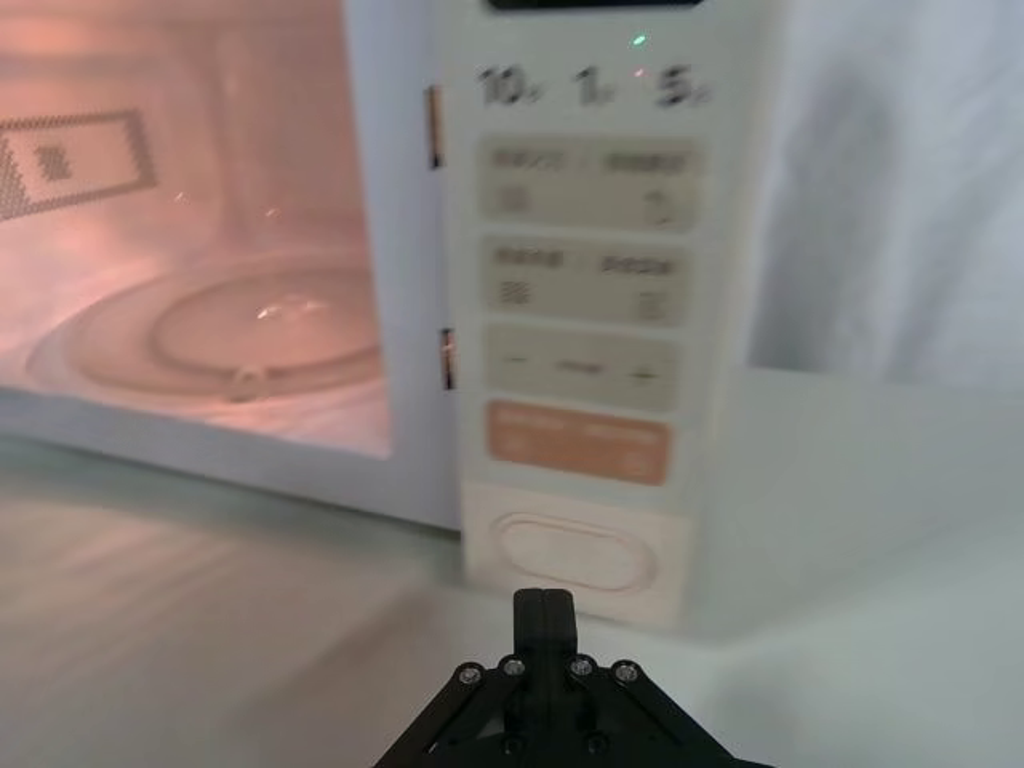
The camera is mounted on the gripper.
Query: Estimate the camera's range to the orange key.
Result: 19.8 cm
Query: What does the orange key measure lengthwise?
Result: 5.7 cm
Query: So how far away from us is the oval cream button in this picture?
Result: 21.9 cm
